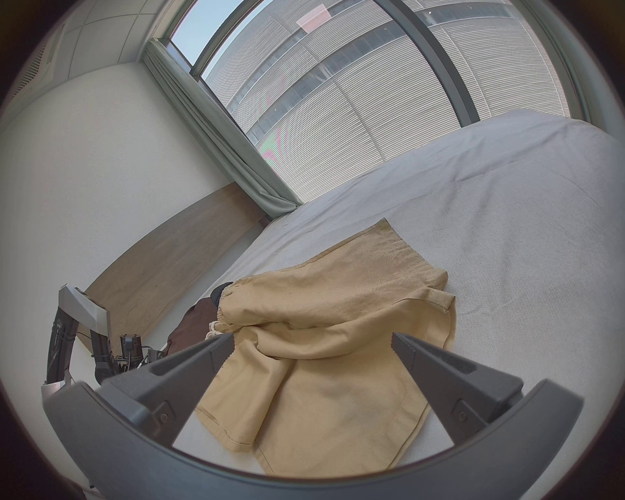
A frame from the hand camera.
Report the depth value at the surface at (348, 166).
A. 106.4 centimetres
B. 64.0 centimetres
A. 106.4 centimetres

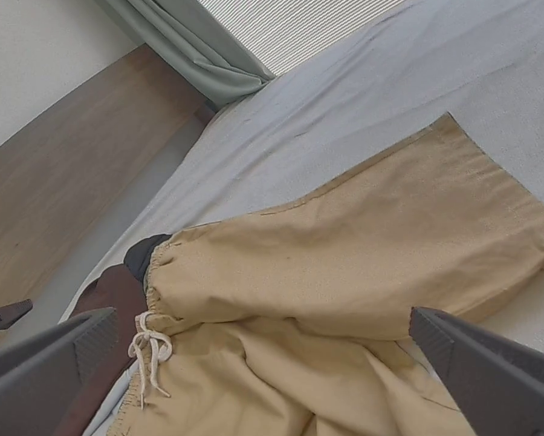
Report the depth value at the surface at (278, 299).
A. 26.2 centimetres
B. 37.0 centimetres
A. 26.2 centimetres

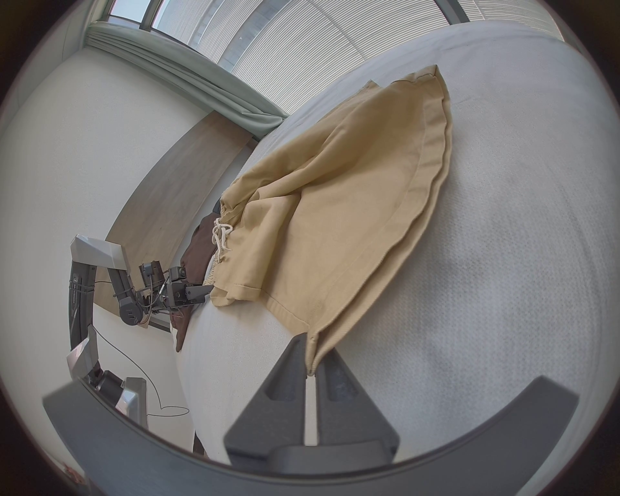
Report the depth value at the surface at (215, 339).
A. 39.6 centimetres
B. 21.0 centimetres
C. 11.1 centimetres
B. 21.0 centimetres

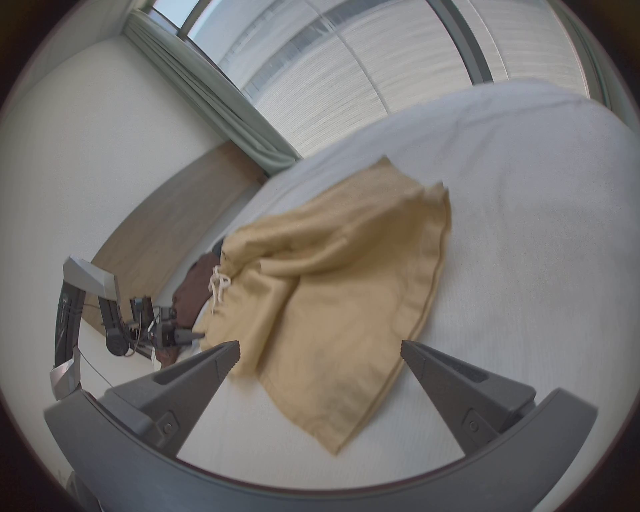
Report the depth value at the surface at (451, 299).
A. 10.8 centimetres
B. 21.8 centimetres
A. 10.8 centimetres

